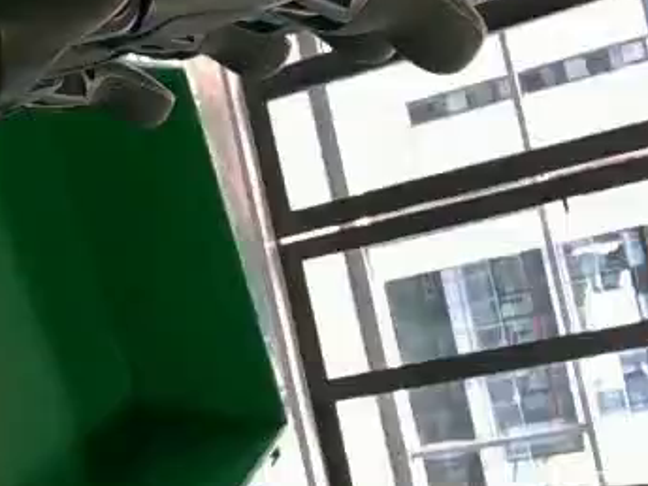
Looking through the camera, the green box at [49, 396] is about 0.52 m away.
From point [400, 193] to the green box at [49, 396] it is 2.85 m.
distance from point [106, 385] to point [347, 447] is roughly 2.87 m
The camera depth at point [85, 155] is 0.59 m.
The camera depth at point [106, 385] is 0.59 m.
The camera is separated from point [400, 193] by 3.31 m.
A straight line from point [355, 277] to point [524, 304] would be 0.68 m long.
Relative to the camera, point [588, 57] sits at a depth of 3.16 m.
